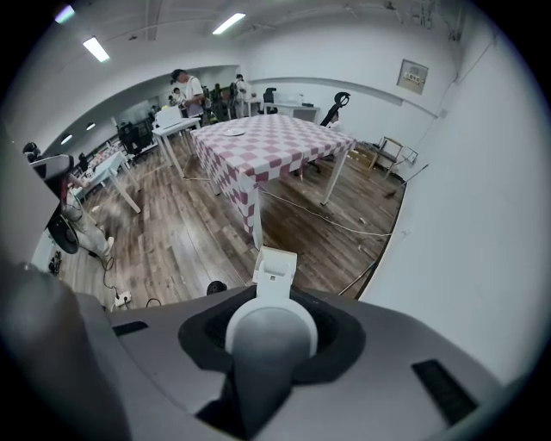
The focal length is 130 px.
What's the z-distance of the point at (355, 199) from the camera (meters)? No need to be exact. Answer in JSON.
Answer:
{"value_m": 1.5}
The point at (275, 157) is less than 1.1 meters from camera, true? Answer in JSON.
Answer:
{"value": true}
Is it the point at (250, 282) or the point at (269, 195) that's closer to the camera? Answer in JSON.
Answer:
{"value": "point at (250, 282)"}
Which of these two is further from the camera: the point at (213, 212), the point at (250, 115)? Answer in JSON.
Answer:
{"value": "point at (250, 115)"}
what's the real distance the point at (163, 241) to the point at (275, 157)
Use meters. No need to be exact. Answer in JSON.
Answer:
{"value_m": 1.3}
Work out how far the point at (163, 241) is from the camera's viewpoint. Use meters. No need to be exact. Answer in JSON.
Answer:
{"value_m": 1.1}
